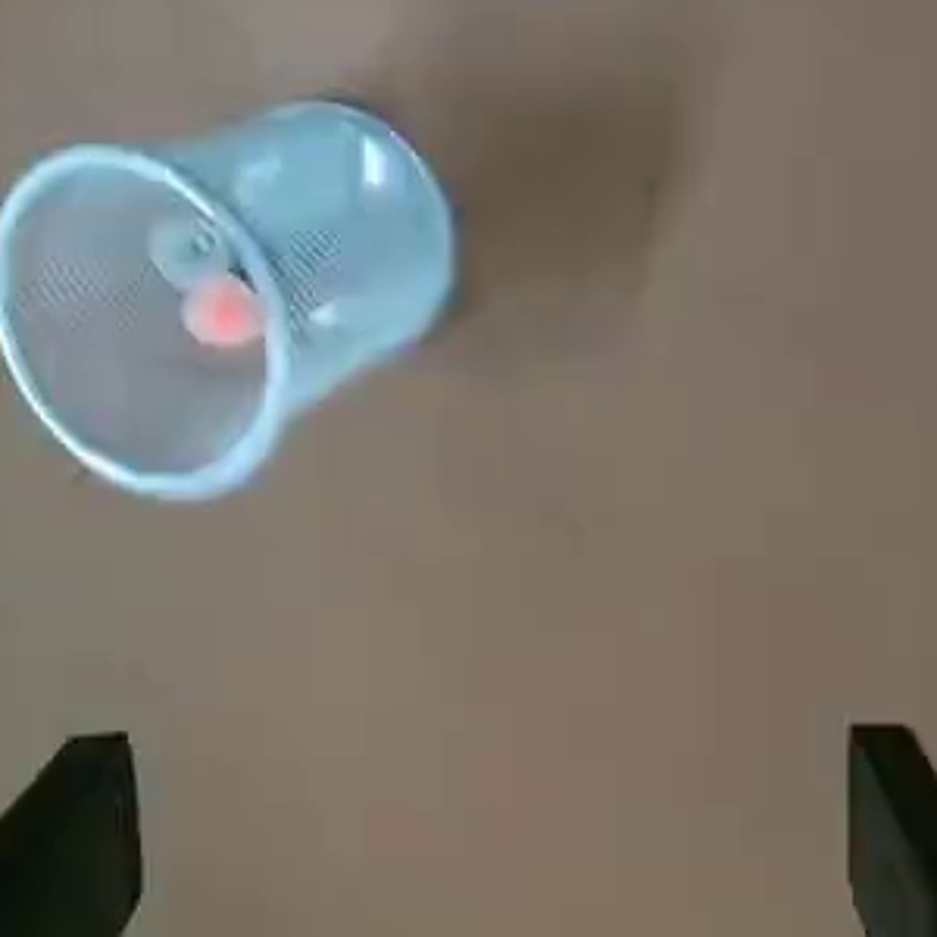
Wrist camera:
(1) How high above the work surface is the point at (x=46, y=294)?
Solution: It's 90 millimeters up.
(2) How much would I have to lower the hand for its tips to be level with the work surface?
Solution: The tips are 203 millimeters up.
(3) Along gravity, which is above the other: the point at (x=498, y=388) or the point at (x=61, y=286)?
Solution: The point at (x=61, y=286) is higher.
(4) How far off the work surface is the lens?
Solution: The camera is at 322 millimeters.
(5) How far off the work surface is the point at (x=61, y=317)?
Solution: Its height is 87 millimeters.
